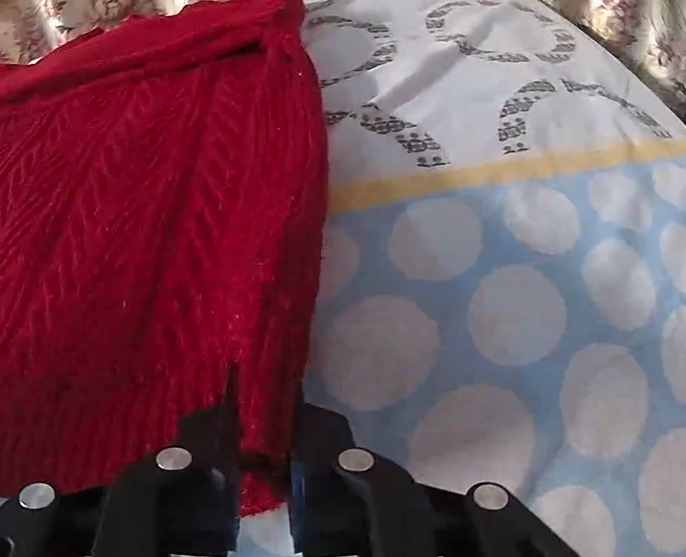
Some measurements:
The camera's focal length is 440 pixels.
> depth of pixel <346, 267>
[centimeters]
20.0 cm
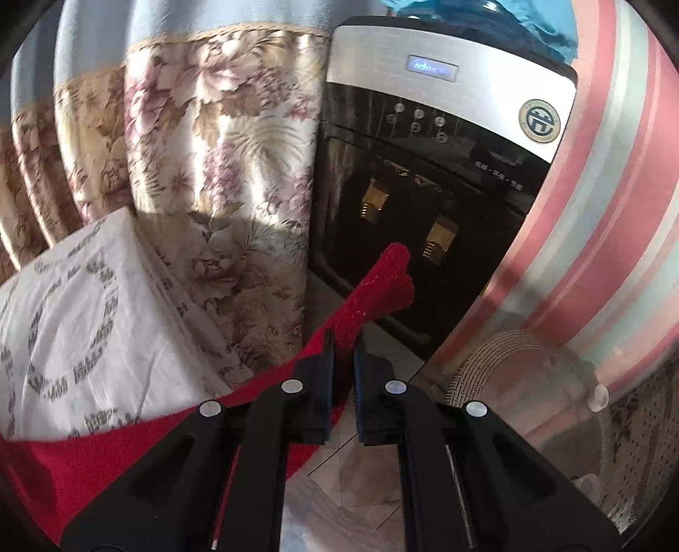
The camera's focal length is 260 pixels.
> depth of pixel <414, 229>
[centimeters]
42.6 cm
